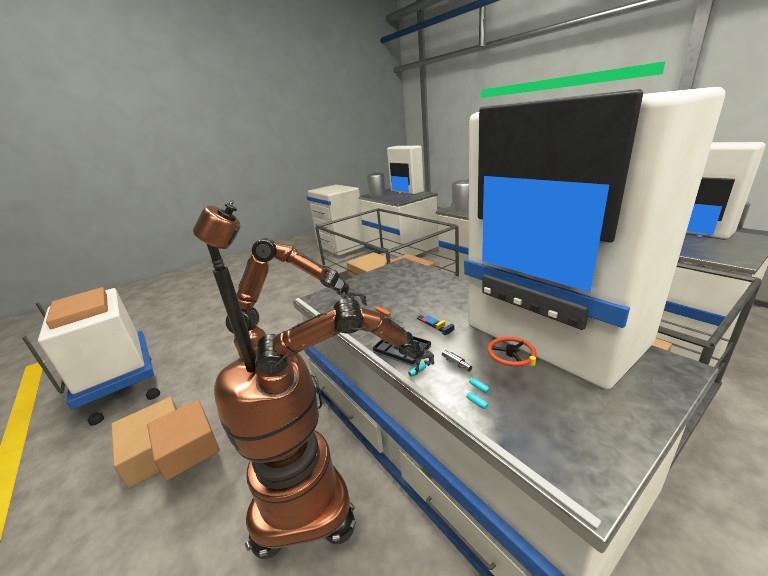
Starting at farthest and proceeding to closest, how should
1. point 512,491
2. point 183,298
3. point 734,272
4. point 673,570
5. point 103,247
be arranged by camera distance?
point 103,247 → point 183,298 → point 734,272 → point 673,570 → point 512,491

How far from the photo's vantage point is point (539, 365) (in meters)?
1.578

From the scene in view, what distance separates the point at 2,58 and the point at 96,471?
4956 mm

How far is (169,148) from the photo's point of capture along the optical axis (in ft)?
17.346

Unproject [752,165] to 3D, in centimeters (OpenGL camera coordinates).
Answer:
(244.3, 81.2, -232.1)

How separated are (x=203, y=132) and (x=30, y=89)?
1.920 metres

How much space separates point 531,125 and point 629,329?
0.823 meters

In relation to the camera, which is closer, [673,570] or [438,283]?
[673,570]

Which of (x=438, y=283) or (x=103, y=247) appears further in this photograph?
(x=103, y=247)

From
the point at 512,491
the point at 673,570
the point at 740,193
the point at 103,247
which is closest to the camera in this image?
the point at 512,491

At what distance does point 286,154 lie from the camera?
6.364 m

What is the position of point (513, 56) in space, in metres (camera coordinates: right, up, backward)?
(2.002, 3.580, -5.413)

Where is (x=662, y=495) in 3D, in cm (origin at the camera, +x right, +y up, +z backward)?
(146.1, -108.8, -183.6)

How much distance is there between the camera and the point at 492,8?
541.6 cm

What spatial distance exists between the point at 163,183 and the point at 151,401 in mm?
3823

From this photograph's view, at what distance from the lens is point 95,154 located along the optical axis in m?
4.805

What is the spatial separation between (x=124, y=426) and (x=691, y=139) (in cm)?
332.1

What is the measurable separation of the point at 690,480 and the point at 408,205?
3823 mm

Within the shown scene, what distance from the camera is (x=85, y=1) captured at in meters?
4.337

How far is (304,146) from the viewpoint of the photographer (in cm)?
652.1

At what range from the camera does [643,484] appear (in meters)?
1.063

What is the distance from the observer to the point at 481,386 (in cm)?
146.0

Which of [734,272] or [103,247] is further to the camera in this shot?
[103,247]
